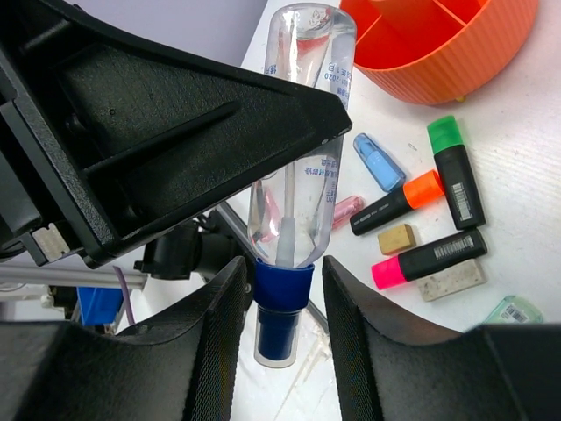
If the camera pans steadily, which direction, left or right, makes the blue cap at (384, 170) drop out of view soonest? Left.
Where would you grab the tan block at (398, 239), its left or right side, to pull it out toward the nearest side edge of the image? Right.
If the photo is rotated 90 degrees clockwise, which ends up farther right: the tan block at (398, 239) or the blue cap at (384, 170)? The blue cap.
